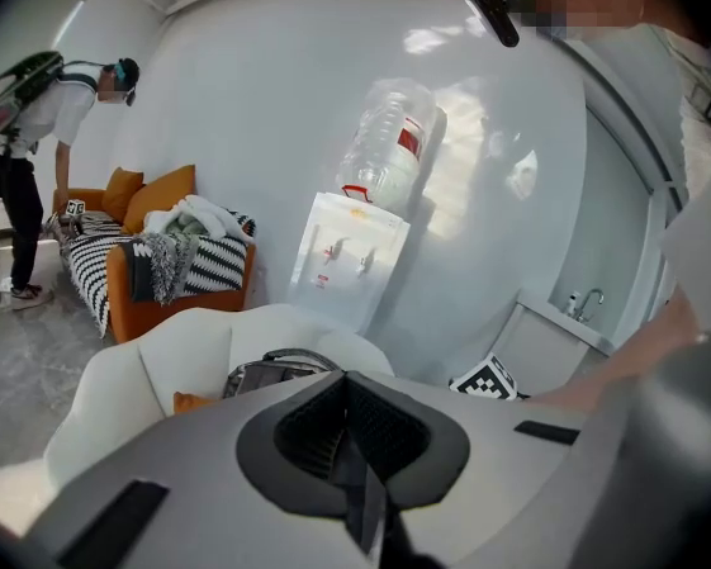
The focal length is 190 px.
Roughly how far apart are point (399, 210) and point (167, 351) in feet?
2.627

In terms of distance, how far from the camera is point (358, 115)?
0.705 m

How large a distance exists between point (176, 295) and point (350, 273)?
0.544m

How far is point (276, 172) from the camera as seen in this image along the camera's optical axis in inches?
31.32

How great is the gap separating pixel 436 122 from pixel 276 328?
3.432 ft

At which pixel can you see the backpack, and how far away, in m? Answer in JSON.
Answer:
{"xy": [270, 369], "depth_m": 0.291}

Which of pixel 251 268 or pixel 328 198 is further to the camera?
pixel 251 268

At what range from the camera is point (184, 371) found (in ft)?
1.010

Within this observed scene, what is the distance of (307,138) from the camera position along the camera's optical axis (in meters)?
0.747

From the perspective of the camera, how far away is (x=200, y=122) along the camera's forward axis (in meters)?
0.729

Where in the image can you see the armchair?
[150, 374]

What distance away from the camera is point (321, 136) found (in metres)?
0.740

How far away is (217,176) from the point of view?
813 millimetres

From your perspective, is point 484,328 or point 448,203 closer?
point 448,203

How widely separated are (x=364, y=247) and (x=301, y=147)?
0.635m

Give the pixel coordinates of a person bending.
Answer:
[23, 145]

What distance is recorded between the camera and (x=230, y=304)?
2.547ft

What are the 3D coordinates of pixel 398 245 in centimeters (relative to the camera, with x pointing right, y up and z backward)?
(12.5, 11.3, -54.1)

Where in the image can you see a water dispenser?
[346,261]

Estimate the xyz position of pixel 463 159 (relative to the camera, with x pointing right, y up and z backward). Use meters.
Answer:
(0.500, 0.565, -0.720)

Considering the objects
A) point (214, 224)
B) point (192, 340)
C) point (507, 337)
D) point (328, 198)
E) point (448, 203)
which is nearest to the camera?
point (192, 340)
